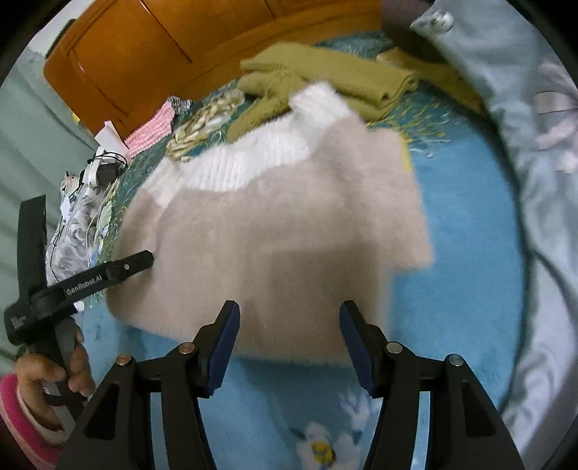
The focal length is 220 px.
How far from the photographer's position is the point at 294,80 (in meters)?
0.196

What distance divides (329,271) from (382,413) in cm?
8.0

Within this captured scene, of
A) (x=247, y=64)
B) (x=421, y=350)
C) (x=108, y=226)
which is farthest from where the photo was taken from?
(x=108, y=226)

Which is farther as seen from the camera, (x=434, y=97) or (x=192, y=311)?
(x=434, y=97)

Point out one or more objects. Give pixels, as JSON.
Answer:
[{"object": "pale grey quilt", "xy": [534, 126]}]

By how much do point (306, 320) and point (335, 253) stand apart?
3.9 cm

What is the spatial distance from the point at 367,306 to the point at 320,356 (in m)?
0.037

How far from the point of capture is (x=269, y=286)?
12.8cm

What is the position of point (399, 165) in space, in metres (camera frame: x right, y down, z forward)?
(0.072, -0.054, 0.123)

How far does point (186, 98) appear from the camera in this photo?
49.1 centimetres

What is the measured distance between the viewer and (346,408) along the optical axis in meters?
0.102

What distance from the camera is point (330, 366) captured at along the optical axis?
0.118 m

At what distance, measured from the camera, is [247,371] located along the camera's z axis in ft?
0.443

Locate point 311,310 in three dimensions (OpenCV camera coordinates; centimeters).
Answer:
(1.3, 3.4, 11.6)

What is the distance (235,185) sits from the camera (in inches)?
6.59

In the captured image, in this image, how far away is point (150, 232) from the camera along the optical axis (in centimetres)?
19.4

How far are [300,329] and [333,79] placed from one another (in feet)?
0.796

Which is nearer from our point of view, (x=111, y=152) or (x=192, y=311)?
(x=192, y=311)
